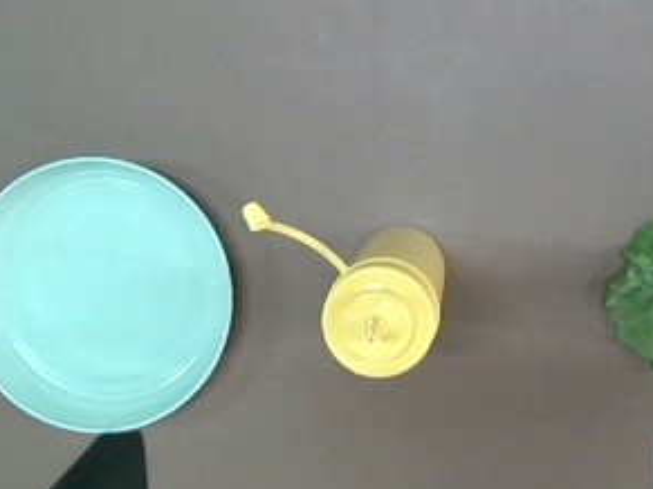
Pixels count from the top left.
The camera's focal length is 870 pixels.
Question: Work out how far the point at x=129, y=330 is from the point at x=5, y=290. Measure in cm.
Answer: About 9.4 cm.

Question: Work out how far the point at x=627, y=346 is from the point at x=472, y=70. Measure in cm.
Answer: About 22.9 cm.

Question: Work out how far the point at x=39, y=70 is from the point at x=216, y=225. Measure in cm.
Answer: About 17.3 cm.

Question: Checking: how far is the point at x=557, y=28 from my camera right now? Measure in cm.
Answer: 59.0 cm from the camera.

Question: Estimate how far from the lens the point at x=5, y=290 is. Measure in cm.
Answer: 68.2 cm or so.

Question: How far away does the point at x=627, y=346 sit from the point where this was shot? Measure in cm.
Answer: About 61.4 cm from the camera.

